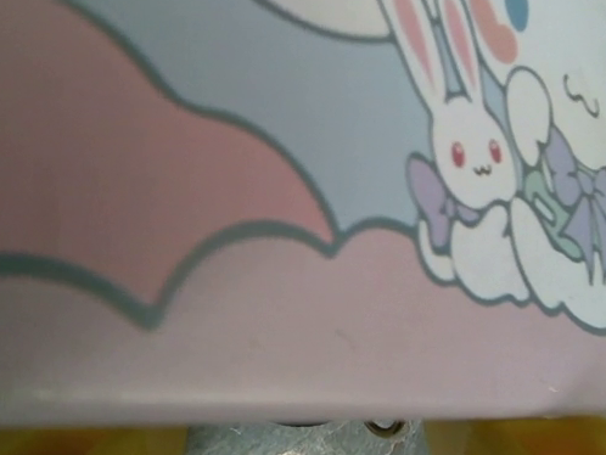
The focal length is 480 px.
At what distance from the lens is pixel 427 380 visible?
4.9 centimetres

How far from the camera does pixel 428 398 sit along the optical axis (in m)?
0.049

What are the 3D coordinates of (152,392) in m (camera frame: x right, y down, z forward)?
(-0.012, 0.013, 0.039)

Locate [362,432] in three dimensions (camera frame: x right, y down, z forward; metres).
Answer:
(0.016, 0.056, 0.131)

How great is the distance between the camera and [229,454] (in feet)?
0.347

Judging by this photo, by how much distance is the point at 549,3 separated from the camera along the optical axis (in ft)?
0.201

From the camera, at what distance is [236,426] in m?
0.107

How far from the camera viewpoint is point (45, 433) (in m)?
0.071

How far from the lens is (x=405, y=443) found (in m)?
0.141

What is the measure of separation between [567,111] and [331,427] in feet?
0.313

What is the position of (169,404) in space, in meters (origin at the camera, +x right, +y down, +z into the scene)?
(-0.011, 0.014, 0.039)

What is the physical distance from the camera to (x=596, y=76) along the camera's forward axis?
0.068 m

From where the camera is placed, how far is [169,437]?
8.2 cm
